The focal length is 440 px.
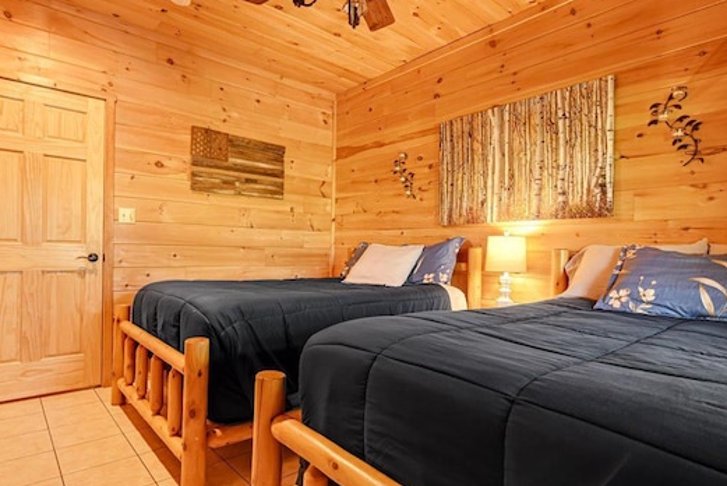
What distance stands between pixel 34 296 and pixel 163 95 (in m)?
1.67

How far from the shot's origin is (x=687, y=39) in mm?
2327

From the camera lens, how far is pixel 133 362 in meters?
2.53

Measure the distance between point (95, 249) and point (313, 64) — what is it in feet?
7.46

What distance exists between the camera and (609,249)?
2405mm

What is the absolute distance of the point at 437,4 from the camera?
113 inches

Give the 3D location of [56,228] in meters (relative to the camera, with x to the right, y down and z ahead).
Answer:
(-2.00, -0.10, 2.81)

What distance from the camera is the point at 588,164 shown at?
8.68ft

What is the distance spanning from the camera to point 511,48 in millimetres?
3051

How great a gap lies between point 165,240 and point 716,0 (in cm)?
363

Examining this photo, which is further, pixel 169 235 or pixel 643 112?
pixel 169 235

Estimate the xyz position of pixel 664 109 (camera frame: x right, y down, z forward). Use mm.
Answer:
(1603, -709, 2387)

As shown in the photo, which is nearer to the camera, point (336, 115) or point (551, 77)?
point (551, 77)

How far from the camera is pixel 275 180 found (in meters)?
3.94

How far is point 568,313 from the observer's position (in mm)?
1776

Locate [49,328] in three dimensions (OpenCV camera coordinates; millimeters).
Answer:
(-2042, 558, 2797)

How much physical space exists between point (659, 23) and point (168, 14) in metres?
3.04

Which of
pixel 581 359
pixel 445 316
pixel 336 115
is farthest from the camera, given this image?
pixel 336 115

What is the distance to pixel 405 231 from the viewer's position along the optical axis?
3.72m

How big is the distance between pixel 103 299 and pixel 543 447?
10.1 ft

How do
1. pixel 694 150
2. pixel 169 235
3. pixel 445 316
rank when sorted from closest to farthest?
pixel 445 316
pixel 694 150
pixel 169 235

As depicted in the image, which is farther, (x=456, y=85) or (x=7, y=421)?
(x=456, y=85)

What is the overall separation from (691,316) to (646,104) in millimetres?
1318
